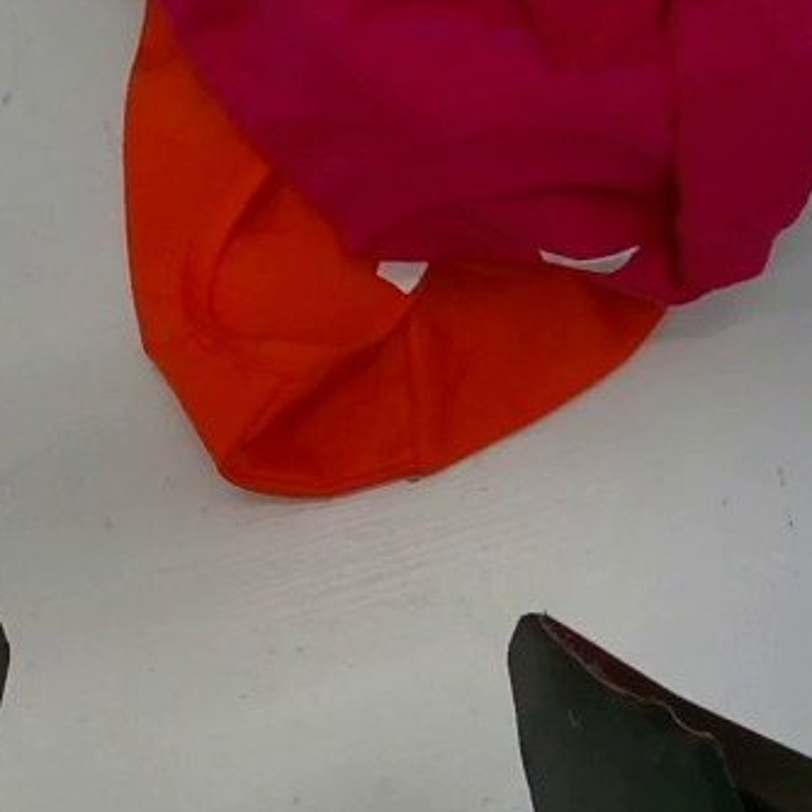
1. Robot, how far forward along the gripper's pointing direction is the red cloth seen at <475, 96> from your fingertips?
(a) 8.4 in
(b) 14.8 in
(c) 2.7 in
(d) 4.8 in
a
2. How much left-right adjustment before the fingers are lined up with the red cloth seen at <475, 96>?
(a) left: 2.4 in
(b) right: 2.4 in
b
